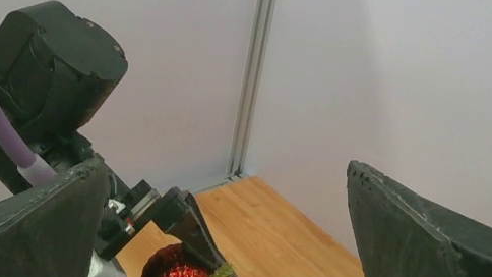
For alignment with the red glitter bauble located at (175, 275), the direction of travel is left.
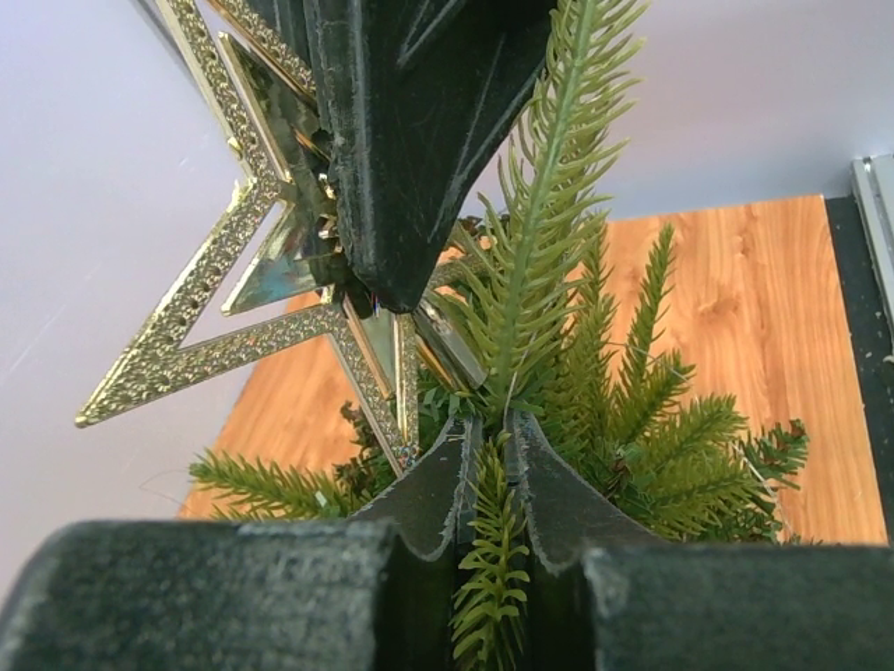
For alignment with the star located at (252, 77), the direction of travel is left.
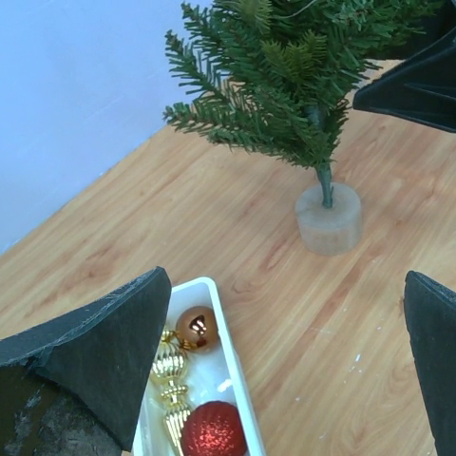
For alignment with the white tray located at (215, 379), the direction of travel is left.
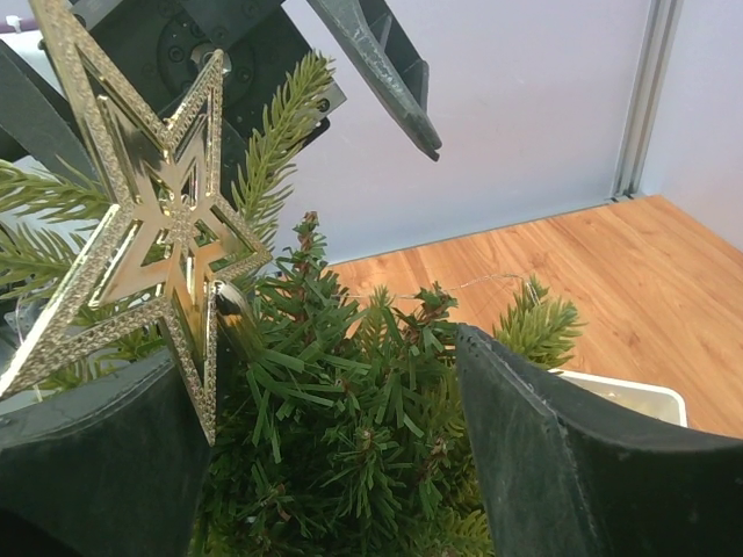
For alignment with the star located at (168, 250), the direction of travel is left.
